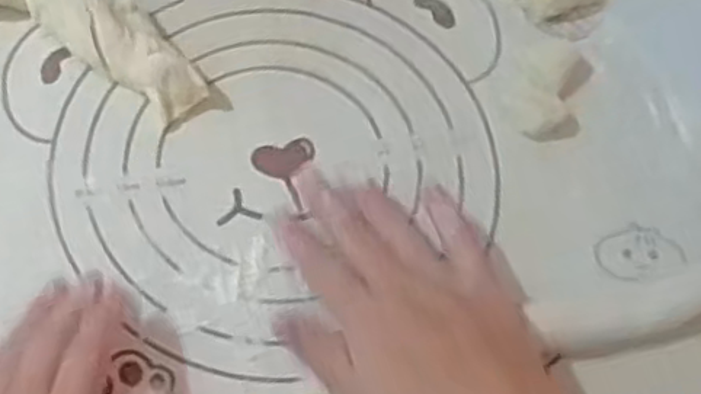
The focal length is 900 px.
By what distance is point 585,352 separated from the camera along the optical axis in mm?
463

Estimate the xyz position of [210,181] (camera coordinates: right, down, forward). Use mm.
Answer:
(-75, -9, 473)

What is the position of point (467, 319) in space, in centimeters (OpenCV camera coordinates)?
(4.9, 5.4, 40.9)

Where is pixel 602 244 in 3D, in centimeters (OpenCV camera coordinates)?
(12.3, 2.5, 49.0)

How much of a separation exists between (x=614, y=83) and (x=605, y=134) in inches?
1.31

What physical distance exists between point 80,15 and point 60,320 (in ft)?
0.583

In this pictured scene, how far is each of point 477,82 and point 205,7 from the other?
0.158 m

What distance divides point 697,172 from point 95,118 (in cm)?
31.6

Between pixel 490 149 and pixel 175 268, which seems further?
pixel 490 149

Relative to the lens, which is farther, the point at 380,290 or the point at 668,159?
the point at 668,159

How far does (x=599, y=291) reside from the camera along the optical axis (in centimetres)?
47.7

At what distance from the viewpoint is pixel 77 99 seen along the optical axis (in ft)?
1.571

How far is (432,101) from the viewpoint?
514mm

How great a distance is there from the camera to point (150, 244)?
17.73 inches

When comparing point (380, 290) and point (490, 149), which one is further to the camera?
point (490, 149)

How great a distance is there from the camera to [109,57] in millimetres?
478

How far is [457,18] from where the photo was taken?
1.769 feet

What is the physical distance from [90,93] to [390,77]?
166mm

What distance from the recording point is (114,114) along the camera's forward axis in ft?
1.569

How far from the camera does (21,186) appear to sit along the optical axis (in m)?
0.454

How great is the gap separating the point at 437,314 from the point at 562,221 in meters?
0.115
